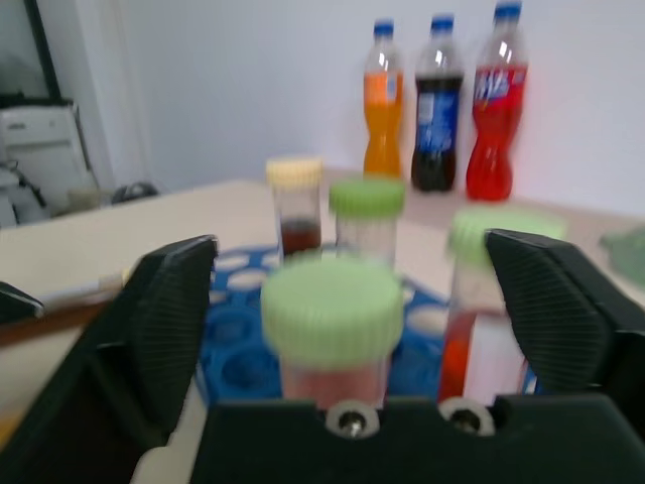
Relative to the camera, point (442, 119) is deeper than point (344, 342) by 48.9 cm.
Going straight from point (496, 190) to point (173, 315) covers 55.1 cm.
The depth of point (450, 351) is 13.1 cm.
Between point (541, 199) and point (173, 315), the nearer to the camera turns out to be point (173, 315).
Of point (622, 407) and point (496, 190), the camera is closer to point (622, 407).
The distance of point (450, 351) from point (442, 119) is about 50.0 cm.
